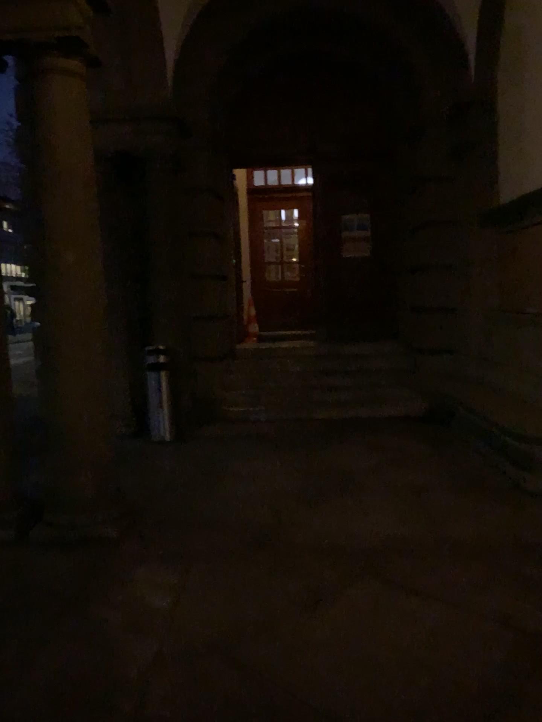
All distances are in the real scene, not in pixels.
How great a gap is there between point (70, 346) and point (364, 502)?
224cm

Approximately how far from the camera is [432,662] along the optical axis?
241 centimetres

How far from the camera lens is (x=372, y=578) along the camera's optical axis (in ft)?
10.3

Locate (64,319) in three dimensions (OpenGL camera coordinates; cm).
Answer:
(-127, 21, -375)

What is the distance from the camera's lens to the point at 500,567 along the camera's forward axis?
3.20 m

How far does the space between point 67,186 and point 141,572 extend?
2.32 metres

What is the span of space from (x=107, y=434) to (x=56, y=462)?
1.18 ft

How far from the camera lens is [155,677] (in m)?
2.39

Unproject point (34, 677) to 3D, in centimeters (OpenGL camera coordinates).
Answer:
(-94, -129, -241)

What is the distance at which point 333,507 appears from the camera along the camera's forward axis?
417 cm

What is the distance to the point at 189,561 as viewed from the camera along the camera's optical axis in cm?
343

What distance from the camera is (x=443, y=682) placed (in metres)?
2.28

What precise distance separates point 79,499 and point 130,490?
2.68ft

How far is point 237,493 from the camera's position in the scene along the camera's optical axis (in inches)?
179

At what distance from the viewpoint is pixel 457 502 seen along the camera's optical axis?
4141 mm

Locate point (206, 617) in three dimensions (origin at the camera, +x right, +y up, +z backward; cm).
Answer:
(-30, -124, -282)

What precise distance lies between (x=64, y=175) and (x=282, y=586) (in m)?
2.70
